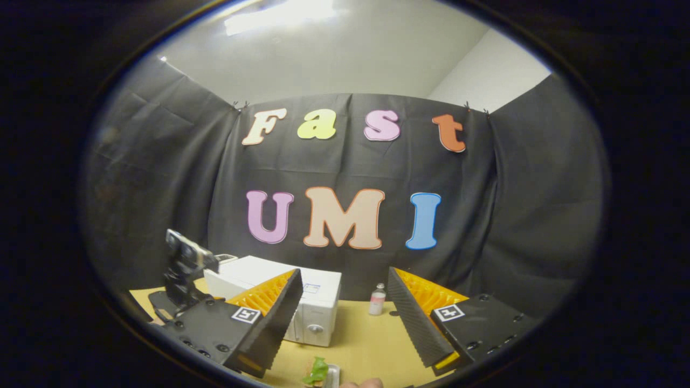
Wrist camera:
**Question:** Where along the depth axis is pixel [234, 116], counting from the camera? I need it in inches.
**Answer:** Approximately 38.3 in.

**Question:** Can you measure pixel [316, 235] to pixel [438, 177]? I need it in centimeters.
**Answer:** Approximately 69.3 cm.

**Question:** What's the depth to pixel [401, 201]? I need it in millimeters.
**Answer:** Approximately 784 mm.

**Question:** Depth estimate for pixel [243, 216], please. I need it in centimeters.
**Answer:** Approximately 83.5 cm.

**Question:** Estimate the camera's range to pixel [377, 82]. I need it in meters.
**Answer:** Approximately 1.678 m.

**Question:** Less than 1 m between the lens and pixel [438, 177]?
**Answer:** Yes.

